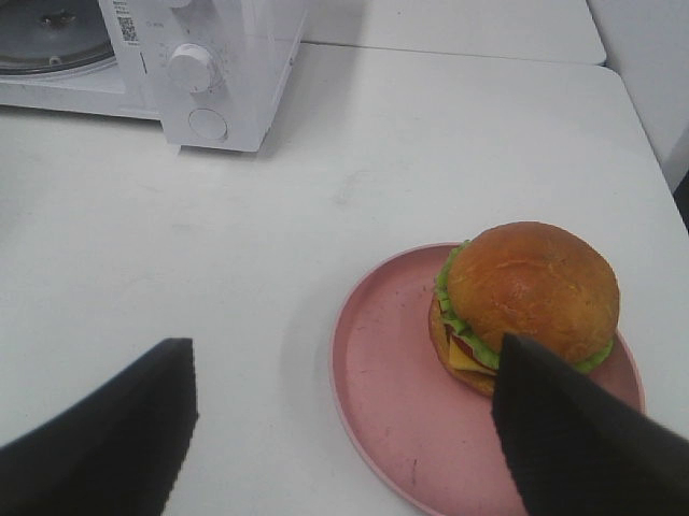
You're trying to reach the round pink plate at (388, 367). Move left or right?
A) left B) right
B

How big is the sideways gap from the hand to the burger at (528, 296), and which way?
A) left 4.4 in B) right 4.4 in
B

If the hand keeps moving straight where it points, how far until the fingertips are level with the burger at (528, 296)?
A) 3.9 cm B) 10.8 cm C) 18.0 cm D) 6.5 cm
C

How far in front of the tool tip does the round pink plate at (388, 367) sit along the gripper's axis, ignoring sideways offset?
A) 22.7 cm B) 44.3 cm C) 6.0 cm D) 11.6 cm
A

